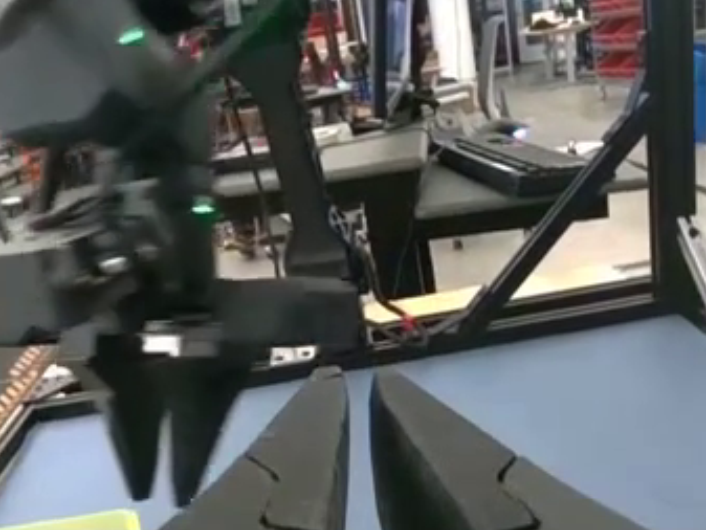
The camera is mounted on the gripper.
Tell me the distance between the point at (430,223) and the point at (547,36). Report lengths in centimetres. I get 407.3 centimetres.
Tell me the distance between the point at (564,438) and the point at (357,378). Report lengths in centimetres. I get 22.8 centimetres.
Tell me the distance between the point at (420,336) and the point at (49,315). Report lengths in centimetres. I get 53.7 centimetres.
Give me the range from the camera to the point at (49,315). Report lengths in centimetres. I'd say 25.2 centimetres.
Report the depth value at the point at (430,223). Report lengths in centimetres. I'd say 110.6 centimetres.
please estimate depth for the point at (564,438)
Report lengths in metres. 0.575 metres or so.
